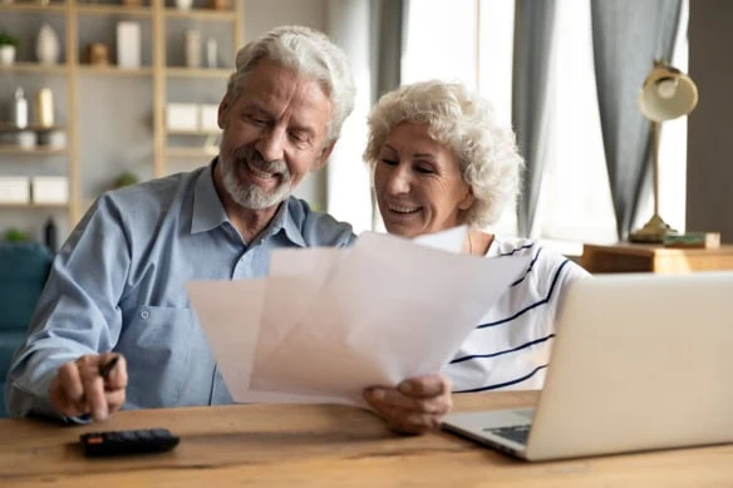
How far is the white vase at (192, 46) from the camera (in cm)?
779.3
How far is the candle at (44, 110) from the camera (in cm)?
760.2
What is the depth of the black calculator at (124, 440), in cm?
129.1
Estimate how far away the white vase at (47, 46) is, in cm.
763.7
